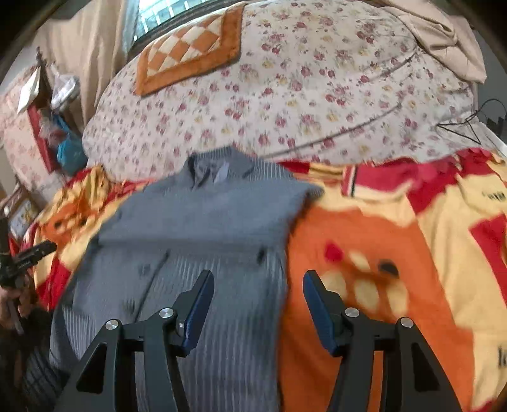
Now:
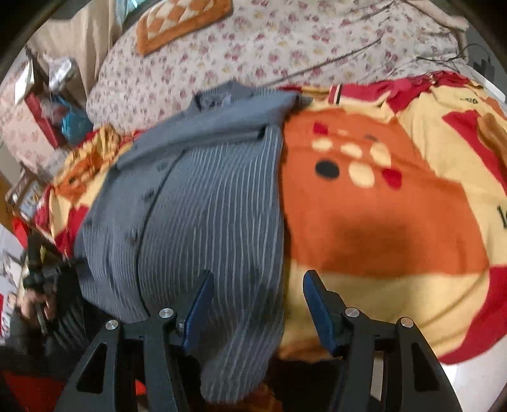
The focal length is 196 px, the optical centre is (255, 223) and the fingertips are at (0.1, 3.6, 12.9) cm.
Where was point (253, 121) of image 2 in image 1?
[253, 238]
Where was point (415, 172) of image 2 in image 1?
[430, 311]
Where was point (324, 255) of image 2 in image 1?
out of view
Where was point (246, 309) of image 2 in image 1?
out of view
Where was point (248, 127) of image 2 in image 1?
[246, 244]
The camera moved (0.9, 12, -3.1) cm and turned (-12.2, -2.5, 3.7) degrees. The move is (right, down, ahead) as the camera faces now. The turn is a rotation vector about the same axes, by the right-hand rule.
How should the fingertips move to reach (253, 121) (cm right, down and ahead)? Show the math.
Match in image 1: (253, 238)
Lens distortion: too large to triangulate
Depth ≈ 26.8 cm
Right of the camera ≈ -0.2 cm
Down from the camera ≈ -15.5 cm
Offset = (right, down, depth) − fingertips = (-0.2, -15.5, 26.8) − (0.1, 3.6, 12.9) = (-0.3, -19.1, 13.9) cm
Between the fingers? no
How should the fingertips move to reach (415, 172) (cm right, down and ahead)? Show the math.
Match in image 1: (430, 311)
Lens distortion: too large to triangulate
Depth ≈ 17.3 cm
Right of the camera ≈ 19.5 cm
Down from the camera ≈ -6.3 cm
Offset = (right, down, depth) − fingertips = (19.5, -6.3, 17.3) − (0.1, 3.6, 12.9) = (19.4, -9.9, 4.4) cm
Between the fingers? no
